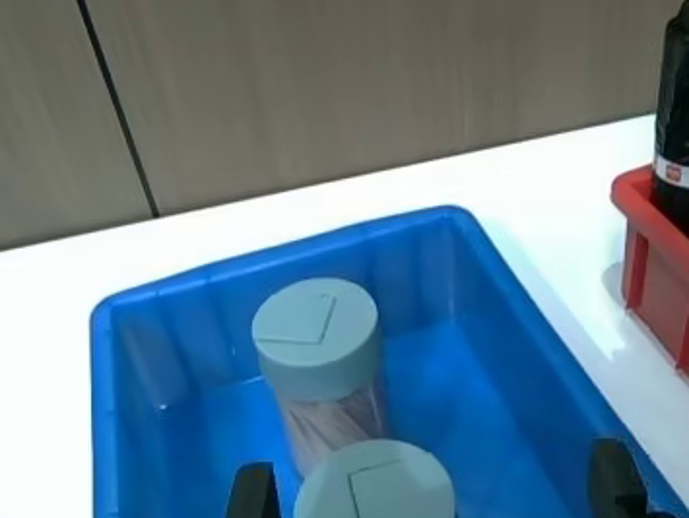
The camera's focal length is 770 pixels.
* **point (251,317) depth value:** 35.6 centimetres
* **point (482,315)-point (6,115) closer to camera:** point (482,315)
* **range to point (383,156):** 53.3 centimetres
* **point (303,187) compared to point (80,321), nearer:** point (80,321)
